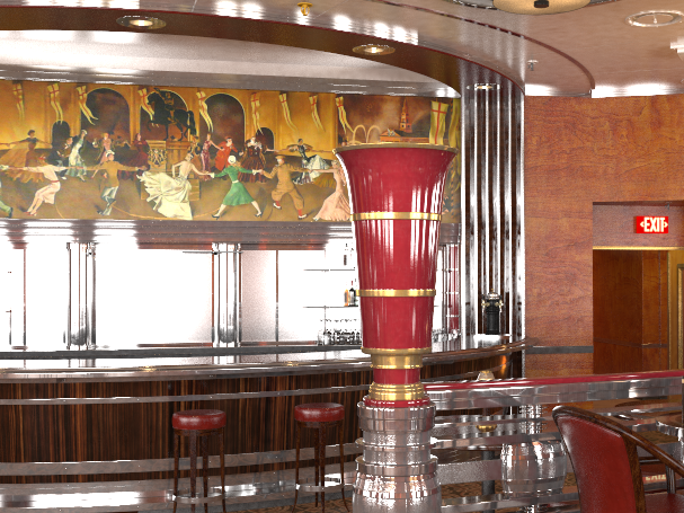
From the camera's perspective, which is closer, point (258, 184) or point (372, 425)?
point (372, 425)

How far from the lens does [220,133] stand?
10.2 meters

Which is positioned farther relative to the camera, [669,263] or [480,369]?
[669,263]

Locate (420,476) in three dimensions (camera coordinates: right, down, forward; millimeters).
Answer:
(234, 651, 2943)

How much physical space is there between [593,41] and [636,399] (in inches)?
257

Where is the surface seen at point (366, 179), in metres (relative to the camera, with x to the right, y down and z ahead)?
(0.07, -0.22, 2.95)

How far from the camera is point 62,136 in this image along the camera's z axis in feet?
32.6

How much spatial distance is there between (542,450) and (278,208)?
6.94m

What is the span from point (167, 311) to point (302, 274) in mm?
1408

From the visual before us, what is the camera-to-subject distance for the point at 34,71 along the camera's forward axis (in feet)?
32.3

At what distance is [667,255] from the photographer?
1198cm

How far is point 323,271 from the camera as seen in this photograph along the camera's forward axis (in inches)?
412

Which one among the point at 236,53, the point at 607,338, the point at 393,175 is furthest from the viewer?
the point at 607,338

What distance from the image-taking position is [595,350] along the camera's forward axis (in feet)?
48.2

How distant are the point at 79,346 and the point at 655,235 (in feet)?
20.5

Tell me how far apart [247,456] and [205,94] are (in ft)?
13.9

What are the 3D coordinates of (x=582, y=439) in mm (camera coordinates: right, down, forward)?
(773, 589, 3159)

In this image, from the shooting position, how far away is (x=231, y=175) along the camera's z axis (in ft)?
33.3

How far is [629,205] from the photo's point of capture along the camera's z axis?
10948 millimetres

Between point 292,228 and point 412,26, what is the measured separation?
119 inches

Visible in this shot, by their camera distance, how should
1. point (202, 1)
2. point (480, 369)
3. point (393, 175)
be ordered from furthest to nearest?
1. point (480, 369)
2. point (202, 1)
3. point (393, 175)

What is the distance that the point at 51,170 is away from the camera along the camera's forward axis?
32.5 feet

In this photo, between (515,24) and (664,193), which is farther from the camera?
(664,193)
